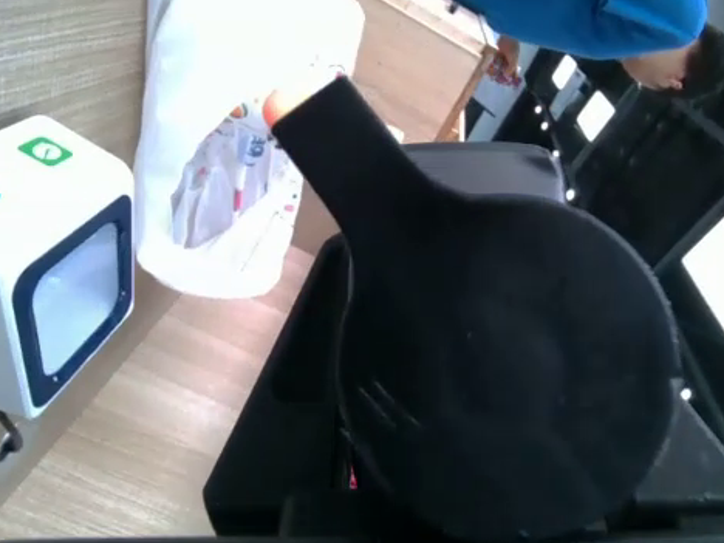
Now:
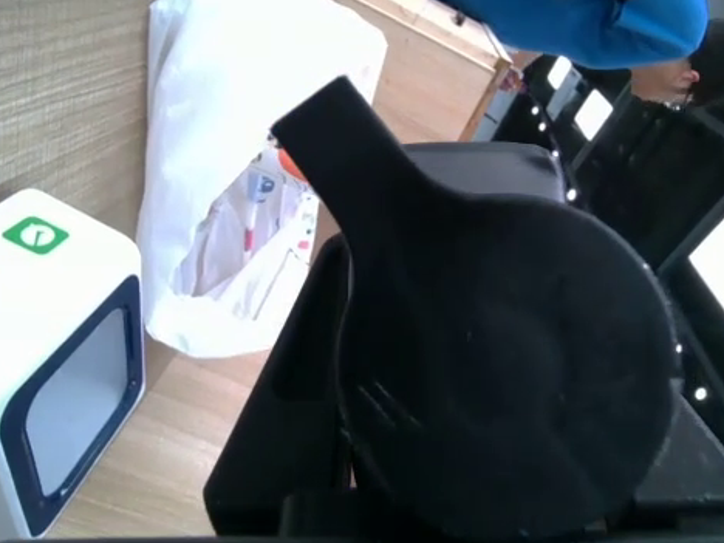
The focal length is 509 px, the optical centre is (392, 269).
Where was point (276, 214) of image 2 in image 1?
[264, 178]
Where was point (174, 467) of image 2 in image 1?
[160, 411]
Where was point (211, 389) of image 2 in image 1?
[198, 345]
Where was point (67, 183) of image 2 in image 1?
[72, 118]
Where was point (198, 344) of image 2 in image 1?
[184, 278]
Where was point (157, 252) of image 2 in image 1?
[148, 187]
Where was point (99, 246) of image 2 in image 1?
[98, 166]
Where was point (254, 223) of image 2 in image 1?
[243, 185]
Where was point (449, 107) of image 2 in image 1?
[436, 90]
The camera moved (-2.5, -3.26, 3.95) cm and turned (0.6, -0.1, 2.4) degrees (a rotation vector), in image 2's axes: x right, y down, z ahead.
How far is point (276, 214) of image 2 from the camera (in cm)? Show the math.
Match in image 1: (264, 178)
Lens distortion: small
With the camera's turn undone = (264, 178) rotated by (-0.6, 0.1, -2.4) degrees = (262, 189)
Shift in y = 189 − 214 = -25 px
Pixels from centre = 189 − 269 = -80 px
Depth = (focal length × move down − pixels from centre × move ahead) / shift = (509 × (-3.26) − (-80) × 3.95) / (-25) = (-1659.34 − (-316)) / (-25) = -1343.34 / (-25) = 53.7 cm
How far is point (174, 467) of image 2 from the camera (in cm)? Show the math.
Match in image 1: (160, 411)
Lens distortion: small
With the camera's turn undone = (160, 411) rotated by (-0.6, 0.1, -2.4) degrees = (167, 426)
Shift in y = 426 − 467 = -41 px
Pixels from centre = 426 − 269 = 157 px
Depth = (focal length × move down − pixels from centre × move ahead) / shift = (509 × (-3.26) − 157 × 3.95) / (-41) = (-1659.34 − 620.15) / (-41) = -2279.49 / (-41) = 55.6 cm
